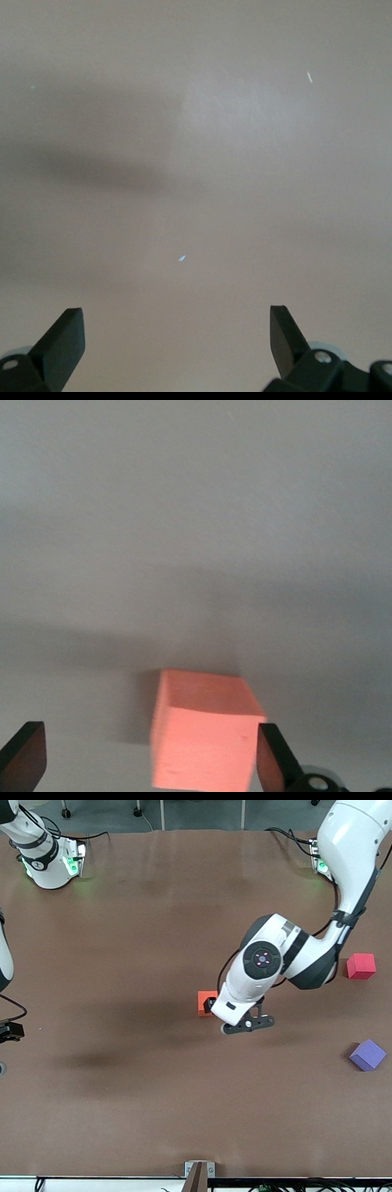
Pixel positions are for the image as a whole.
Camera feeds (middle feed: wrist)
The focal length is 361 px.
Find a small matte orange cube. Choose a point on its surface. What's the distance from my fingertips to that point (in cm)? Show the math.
Where the fingertips would meet: pixel (151, 743), depth ≈ 16.4 cm
Small matte orange cube: pixel (206, 738), depth ≈ 22.1 cm
Forward = object depth - fingertip depth = 22.1 - 16.4 = 5.7 cm
Right of the fingertips ≈ 3.1 cm
Down from the fingertips ≈ 1.8 cm
Distance = √(forward² + right² + down²) = √(5.7² + 3.1² + 1.8²) = 6.7 cm
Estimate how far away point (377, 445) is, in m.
0.244
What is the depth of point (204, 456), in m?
0.237
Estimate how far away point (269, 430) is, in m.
0.237
